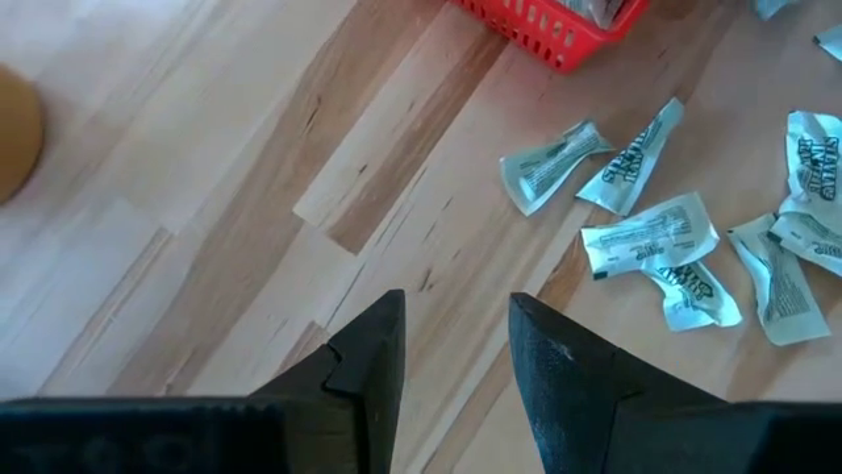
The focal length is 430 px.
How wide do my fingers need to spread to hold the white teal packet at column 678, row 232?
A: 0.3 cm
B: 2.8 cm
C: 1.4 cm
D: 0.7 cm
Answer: B: 2.8 cm
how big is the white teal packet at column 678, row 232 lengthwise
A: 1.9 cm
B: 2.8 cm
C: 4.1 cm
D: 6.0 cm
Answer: D: 6.0 cm
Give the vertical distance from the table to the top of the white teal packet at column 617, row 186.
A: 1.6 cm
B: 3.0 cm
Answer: A: 1.6 cm
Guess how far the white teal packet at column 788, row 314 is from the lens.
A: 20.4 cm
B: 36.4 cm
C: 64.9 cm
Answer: A: 20.4 cm
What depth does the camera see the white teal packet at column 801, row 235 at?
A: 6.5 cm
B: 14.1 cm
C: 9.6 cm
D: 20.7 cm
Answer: D: 20.7 cm
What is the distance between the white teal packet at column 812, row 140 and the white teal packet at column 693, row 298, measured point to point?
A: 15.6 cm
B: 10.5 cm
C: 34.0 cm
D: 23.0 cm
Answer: B: 10.5 cm
